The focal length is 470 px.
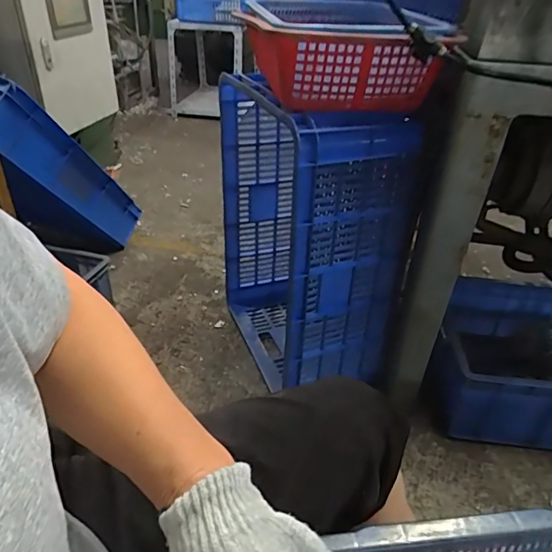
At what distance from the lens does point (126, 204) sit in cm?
151.0

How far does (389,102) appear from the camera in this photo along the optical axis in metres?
0.739

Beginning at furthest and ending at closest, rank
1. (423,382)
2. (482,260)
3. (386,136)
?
(482,260) > (423,382) > (386,136)

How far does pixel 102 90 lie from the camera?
5.776 feet

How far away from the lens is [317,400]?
42.8cm

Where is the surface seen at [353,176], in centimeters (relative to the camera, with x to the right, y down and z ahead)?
(12.2, -15.7, 73.7)

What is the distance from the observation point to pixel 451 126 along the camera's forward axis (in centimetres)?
70.3

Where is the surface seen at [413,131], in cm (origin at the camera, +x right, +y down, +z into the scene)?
(22.3, -23.3, 75.8)

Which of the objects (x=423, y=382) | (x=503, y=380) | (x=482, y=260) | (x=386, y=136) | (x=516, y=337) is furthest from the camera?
(x=482, y=260)

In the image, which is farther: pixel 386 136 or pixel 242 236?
pixel 242 236

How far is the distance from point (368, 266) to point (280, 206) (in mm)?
387

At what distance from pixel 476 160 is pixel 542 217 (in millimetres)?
266

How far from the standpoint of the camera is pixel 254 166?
112.7 cm

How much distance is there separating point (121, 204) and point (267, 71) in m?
0.817

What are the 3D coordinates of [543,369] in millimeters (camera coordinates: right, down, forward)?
(596, 208, 1046)

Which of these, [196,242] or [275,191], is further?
[196,242]

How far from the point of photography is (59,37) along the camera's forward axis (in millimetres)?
1493

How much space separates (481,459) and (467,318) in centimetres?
37.9

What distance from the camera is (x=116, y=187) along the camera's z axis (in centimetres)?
143.6

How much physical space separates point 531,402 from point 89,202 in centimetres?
120.4

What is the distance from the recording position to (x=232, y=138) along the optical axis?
1094mm

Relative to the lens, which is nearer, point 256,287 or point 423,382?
point 423,382

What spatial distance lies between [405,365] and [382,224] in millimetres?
322
